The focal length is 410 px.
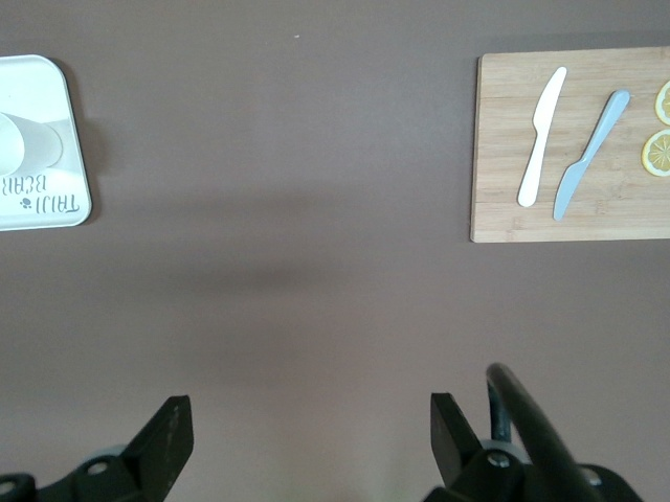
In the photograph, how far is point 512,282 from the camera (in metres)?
0.57

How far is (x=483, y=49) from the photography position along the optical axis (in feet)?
1.65

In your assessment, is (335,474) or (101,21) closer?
(101,21)

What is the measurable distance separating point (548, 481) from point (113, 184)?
604mm

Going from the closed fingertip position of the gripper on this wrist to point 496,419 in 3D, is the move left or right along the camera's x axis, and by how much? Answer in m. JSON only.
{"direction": "right", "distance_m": 0.059}

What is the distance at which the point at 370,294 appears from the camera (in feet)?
1.91

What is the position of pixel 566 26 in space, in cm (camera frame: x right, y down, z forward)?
(28.3, -27.9, 49.5)

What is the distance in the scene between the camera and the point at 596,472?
95mm

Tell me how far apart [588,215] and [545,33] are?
23.9 centimetres

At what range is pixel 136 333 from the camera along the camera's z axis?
0.60 m

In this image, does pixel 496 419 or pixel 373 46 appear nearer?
pixel 496 419

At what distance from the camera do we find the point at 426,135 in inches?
20.85

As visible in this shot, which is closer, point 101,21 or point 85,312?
point 101,21

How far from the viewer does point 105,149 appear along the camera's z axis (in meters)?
0.54

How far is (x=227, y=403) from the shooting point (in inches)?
24.75

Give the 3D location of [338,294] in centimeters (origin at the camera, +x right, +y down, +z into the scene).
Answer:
(0.2, 6.0, 58.3)

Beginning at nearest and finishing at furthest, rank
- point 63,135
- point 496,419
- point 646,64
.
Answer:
point 496,419 < point 646,64 < point 63,135

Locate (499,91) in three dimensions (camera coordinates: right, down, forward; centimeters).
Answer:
(20.2, -20.1, 50.2)

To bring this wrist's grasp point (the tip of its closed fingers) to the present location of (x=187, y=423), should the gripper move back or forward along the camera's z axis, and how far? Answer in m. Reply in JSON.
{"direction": "back", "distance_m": 0.019}

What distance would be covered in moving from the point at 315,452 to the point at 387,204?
41.0 cm

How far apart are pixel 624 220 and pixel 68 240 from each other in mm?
771

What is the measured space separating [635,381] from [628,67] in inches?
17.50

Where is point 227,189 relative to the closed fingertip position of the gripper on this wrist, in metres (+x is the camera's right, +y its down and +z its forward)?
(-0.139, -0.146, 0.389)

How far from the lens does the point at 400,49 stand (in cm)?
50.6

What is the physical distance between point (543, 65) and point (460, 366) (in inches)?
16.63

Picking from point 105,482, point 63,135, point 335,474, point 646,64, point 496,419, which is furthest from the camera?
point 335,474

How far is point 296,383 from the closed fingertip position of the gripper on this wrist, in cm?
47.7
